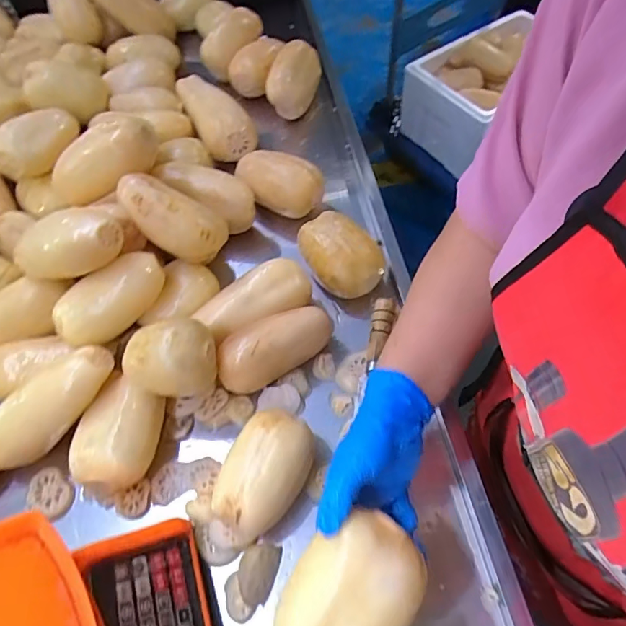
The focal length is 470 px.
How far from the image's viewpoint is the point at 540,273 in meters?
0.260

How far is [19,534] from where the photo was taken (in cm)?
38.8

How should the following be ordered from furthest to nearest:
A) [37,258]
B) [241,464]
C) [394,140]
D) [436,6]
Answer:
[394,140] > [436,6] > [37,258] > [241,464]

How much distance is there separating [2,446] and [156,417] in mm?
158

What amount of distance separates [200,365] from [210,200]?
0.267 metres

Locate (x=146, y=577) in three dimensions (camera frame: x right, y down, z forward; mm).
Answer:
(-150, 238, 420)

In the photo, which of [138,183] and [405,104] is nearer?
[138,183]

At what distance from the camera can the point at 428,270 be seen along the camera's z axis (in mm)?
438

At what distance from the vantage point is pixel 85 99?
31.98 inches

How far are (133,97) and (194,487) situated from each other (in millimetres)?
690

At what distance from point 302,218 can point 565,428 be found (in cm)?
51.0

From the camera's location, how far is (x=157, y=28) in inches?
43.49

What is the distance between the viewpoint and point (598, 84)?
227mm

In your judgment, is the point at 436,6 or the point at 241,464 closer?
the point at 241,464

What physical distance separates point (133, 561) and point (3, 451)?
193 mm

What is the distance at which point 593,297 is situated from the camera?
23.2cm

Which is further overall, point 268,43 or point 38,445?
point 268,43

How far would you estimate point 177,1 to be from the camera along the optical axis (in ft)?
3.358

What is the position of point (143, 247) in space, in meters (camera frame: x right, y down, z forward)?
(-0.214, -0.083, 0.588)

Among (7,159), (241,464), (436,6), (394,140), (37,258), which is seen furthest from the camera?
(394,140)

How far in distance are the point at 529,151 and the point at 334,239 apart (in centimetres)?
30.9

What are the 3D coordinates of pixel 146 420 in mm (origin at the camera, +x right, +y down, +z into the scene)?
(-179, 116, 500)

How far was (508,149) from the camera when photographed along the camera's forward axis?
0.322 m
